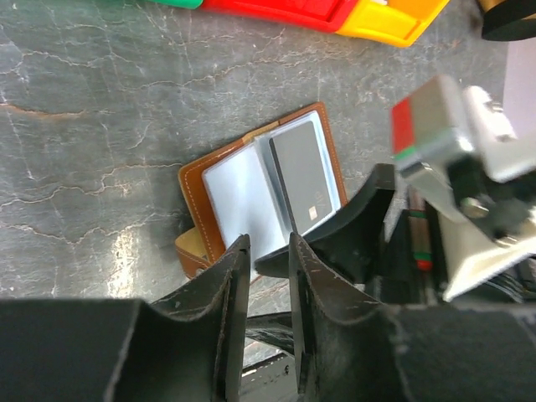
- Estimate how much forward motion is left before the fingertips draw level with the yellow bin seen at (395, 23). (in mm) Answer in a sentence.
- To be level with the yellow bin seen at (395, 23), the gripper must still advance 228 millimetres.
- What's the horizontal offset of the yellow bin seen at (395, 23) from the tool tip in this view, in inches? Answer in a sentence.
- The TCP must translate sideways to align with the yellow bin seen at (395, 23), by 4.4 inches to the right.
